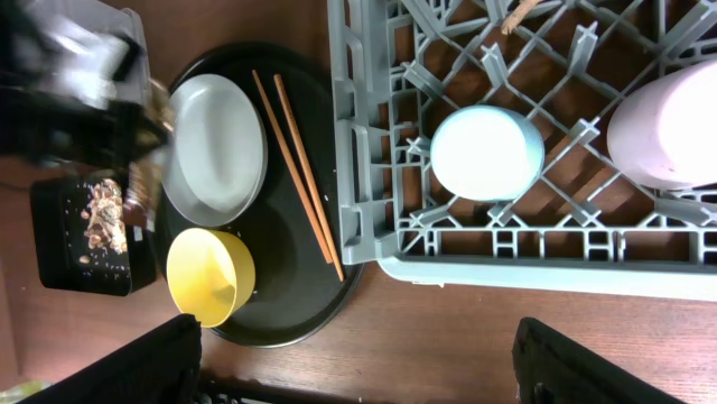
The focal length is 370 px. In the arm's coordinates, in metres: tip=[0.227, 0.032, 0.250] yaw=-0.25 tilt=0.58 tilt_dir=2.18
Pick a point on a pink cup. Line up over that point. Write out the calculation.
Pink cup: pixel (672, 124)
Going straight down, the gripper lands at: (483, 227)
Gap right in the picture ≈ 0.101 m
Gap up in the picture ≈ 0.070 m
Picture right, in the arm's axes = (cos(yaw), sin(yaw)) = (cos(-0.25), sin(-0.25)) = (0.969, -0.247)
Picture up, in the arm's axes = (-sin(yaw), cos(yaw)) = (0.247, 0.969)
Move = gap right × picture right + gap up × picture up = 0.101 × (0.969, -0.247) + 0.070 × (0.247, 0.969) = (0.115, 0.043) m
Target = tip + move = (0.227, 0.032) + (0.115, 0.043) = (0.342, 0.075) m
Length of the move = √(0.115² + 0.043²) = 0.123 m
Lined up before moving (within 0.02 m)? 0.123 ≥ 0.02, so no
